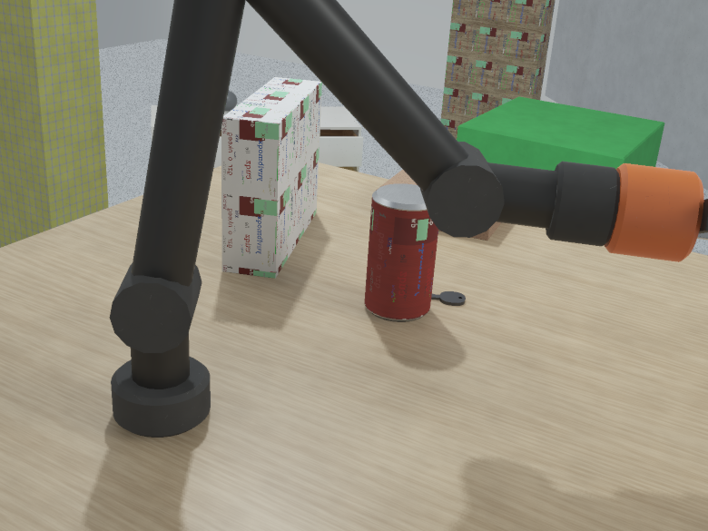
Tell me how far into the scene the can at (x=400, y=254) sits, measured from the camera. (in cm) Leave out the unit.
79.9
In this image, is the surface at (x=398, y=178) over 300 centimetres away from the camera?
no
Say whether the surface at (x=630, y=173) sits closer to the lens than the key at (x=450, y=298) does.
yes
need distance the key at (x=450, y=298) to the surface at (x=398, y=178)
(in cm) Leave out the unit.
28.2
The can at (x=400, y=254) is how far from the surface at (x=630, y=173), in cm? Leave out the unit.
24.6
What is the distance between the camera and the surface at (x=675, y=499), in cm? Leave out the unit.
61.1
How long would a straight line from the box at (x=269, y=175) to the surface at (x=207, y=250) be, in cm? Leave out the unit.
14.9
Range to the box at (x=269, y=175), in cm? Leave out the unit.
86.0
